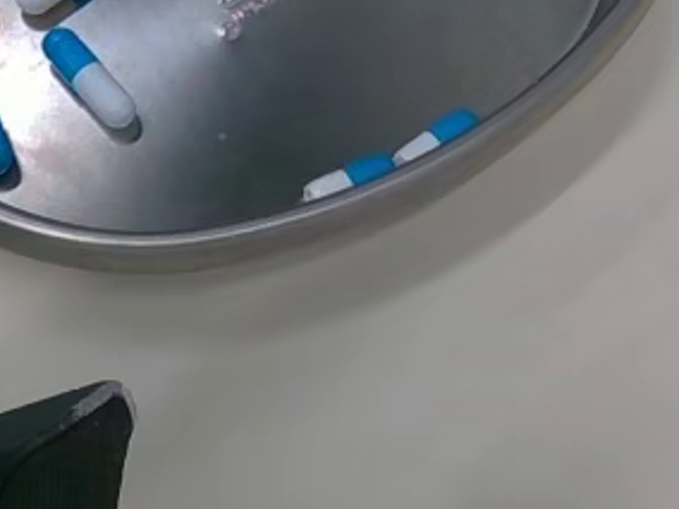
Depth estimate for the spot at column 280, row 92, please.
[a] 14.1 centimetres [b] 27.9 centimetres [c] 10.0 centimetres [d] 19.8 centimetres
d
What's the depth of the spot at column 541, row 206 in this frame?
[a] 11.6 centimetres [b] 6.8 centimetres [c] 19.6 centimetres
c
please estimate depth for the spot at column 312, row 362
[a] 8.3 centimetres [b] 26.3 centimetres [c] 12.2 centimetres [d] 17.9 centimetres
d
